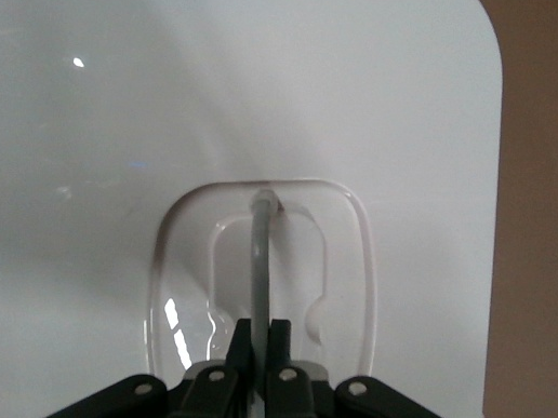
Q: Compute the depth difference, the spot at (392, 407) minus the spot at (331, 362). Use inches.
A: roughly -3.3 inches
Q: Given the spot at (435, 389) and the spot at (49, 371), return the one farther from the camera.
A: the spot at (435, 389)
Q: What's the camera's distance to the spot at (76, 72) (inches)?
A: roughly 5.9 inches
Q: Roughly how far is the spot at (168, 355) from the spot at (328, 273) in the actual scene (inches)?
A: roughly 2.9 inches
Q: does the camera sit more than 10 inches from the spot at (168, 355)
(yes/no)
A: no
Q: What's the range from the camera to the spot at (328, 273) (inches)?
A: roughly 7.1 inches
